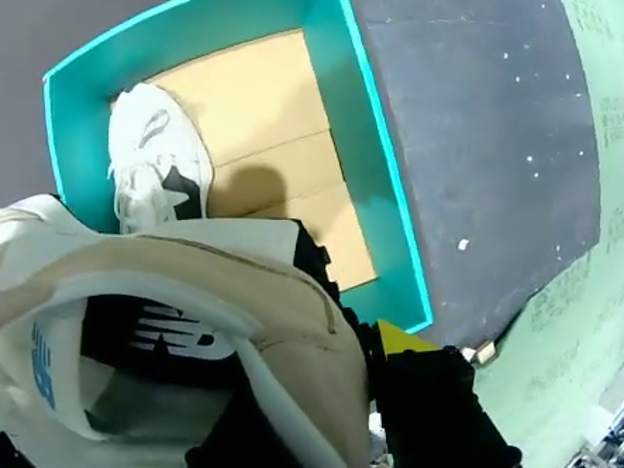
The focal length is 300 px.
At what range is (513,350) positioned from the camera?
5.114 ft

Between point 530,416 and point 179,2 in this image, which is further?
point 530,416

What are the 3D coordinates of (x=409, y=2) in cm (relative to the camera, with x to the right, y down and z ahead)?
(41.0, -106.7, 101.7)

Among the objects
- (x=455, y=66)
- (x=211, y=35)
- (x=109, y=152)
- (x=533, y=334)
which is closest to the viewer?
(x=211, y=35)

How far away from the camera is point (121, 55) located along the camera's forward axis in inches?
8.58

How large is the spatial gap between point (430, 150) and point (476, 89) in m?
0.429

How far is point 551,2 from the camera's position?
1061 mm

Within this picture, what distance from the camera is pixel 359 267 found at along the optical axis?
40.1cm

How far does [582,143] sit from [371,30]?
1.641m

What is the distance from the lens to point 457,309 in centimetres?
141.6

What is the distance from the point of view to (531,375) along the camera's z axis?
171.1 centimetres

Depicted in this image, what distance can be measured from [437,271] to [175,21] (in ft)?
4.595

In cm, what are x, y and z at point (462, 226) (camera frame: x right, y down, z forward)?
(72.0, -3.1, 130.6)

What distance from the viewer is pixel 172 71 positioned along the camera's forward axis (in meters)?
0.306

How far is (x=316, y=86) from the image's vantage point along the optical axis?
0.338 metres

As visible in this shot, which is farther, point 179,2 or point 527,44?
point 527,44

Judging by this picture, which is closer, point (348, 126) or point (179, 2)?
point (179, 2)

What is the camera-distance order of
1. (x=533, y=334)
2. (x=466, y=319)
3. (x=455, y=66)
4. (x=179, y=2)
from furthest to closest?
(x=533, y=334) > (x=466, y=319) > (x=455, y=66) > (x=179, y=2)

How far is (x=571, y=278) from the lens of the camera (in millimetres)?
1559

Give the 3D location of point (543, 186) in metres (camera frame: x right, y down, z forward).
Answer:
(1.338, -0.261, 1.348)

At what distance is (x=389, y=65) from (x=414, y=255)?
1125 millimetres

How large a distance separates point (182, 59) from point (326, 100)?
7.44 inches

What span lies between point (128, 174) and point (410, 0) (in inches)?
55.50
